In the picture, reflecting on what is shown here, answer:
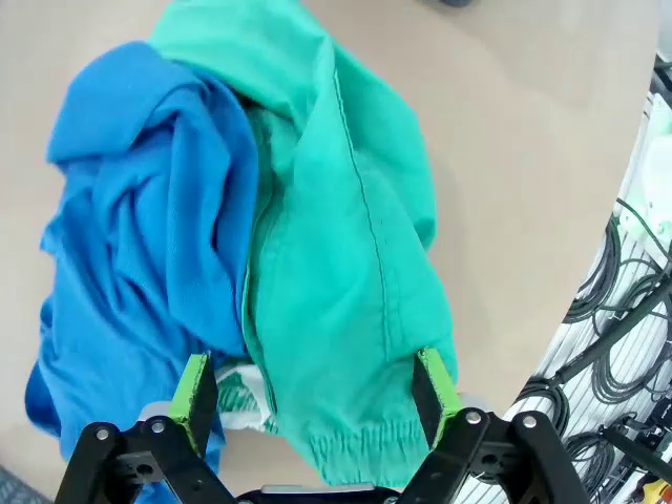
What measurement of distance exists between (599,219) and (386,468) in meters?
0.275

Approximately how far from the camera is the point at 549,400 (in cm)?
47.6

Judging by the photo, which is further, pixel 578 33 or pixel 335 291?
pixel 578 33

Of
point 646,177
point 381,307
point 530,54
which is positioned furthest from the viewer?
point 646,177

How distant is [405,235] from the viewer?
142 millimetres

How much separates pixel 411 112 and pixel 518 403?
45.8cm

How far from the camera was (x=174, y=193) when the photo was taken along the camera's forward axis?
0.145m

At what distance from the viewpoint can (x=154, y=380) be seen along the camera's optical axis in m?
0.175

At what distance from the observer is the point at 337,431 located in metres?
0.143

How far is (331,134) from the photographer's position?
0.134 meters

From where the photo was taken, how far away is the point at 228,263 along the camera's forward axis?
156 millimetres

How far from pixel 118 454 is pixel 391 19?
0.281m

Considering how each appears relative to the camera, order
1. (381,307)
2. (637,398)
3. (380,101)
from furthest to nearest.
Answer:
(637,398), (380,101), (381,307)

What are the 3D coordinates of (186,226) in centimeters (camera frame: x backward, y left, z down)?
(-15.0, 6.2, -1.1)

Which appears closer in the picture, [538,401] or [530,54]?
[530,54]

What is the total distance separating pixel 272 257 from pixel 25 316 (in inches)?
9.62

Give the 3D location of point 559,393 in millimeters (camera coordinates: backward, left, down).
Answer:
(-458, -322, 202)

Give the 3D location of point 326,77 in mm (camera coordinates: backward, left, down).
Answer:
(-138, 4, -68)

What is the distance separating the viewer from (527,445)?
0.277 ft

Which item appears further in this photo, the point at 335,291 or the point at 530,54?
the point at 530,54

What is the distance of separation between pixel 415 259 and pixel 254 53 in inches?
4.84

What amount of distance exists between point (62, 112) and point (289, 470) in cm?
29.7

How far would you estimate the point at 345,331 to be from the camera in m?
0.135
